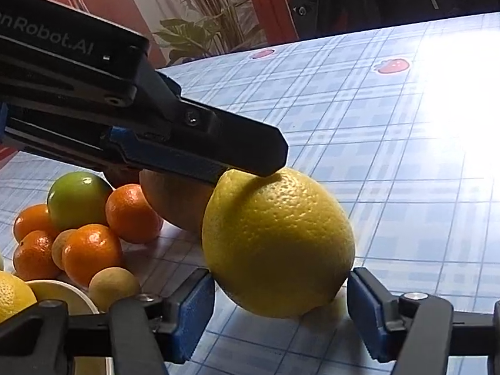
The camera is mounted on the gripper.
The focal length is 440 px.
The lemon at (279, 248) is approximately 5cm in width.
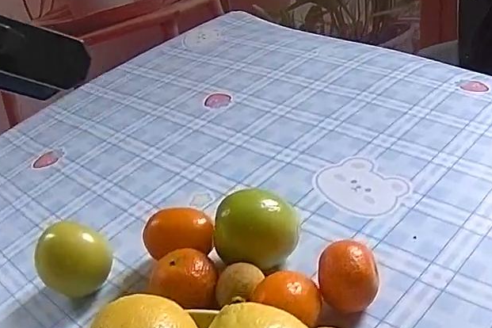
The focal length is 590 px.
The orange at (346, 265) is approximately 3cm in width.
